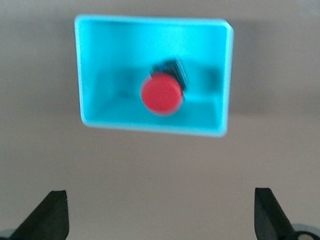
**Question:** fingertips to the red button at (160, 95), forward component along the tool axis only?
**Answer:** 13.2 cm

